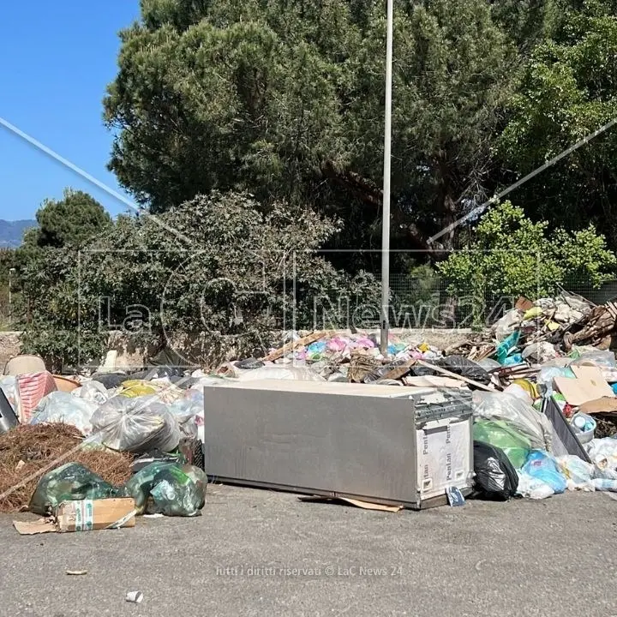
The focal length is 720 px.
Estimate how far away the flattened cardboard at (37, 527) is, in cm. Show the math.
Edges: (14, 528), (56, 524)
Real span ≈ 29.4 cm
Span in pixels = √((56 - 14)² + (528 - 524)²) = 42 px
Distance from the camera = focal length × real span / span in pixels = 720 × 29.4 / 42 = 504.0 cm
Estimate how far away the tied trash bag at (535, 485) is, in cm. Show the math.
Edges: (518, 479), (553, 495)
Real span ≈ 32.3 cm
Span in pixels = √((553 - 518)² + (495 - 479)²) = 38 px
Distance from the camera = focal length × real span / span in pixels = 720 × 32.3 / 38 = 612.0 cm
